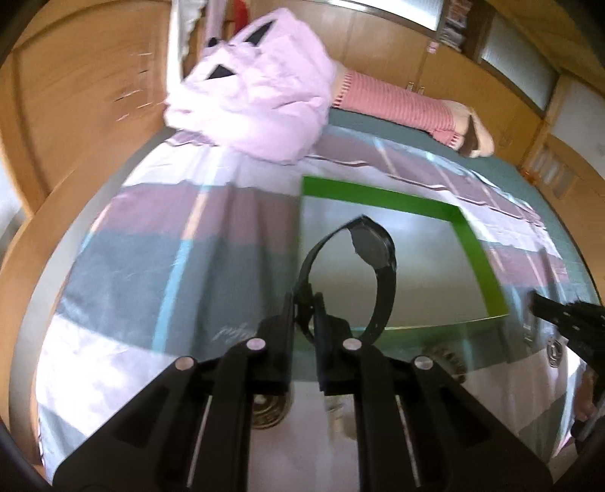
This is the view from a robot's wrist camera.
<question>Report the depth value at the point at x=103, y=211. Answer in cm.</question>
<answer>29.5</answer>
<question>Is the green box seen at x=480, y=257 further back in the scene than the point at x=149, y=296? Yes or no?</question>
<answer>Yes</answer>
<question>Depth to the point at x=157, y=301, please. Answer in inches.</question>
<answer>8.9</answer>
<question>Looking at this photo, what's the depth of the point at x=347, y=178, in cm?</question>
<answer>44.6</answer>
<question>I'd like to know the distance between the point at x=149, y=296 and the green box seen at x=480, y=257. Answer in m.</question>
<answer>0.449</answer>
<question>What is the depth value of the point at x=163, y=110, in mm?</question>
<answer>419</answer>
